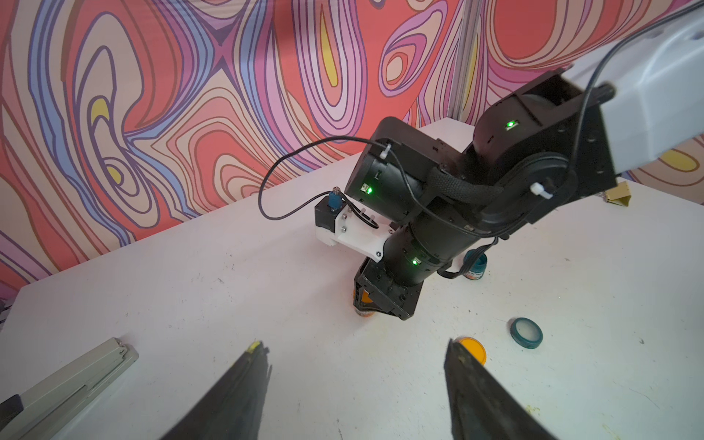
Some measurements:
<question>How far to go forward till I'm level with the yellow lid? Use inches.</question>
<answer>5.6</answer>
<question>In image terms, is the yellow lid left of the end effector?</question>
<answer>no</answer>
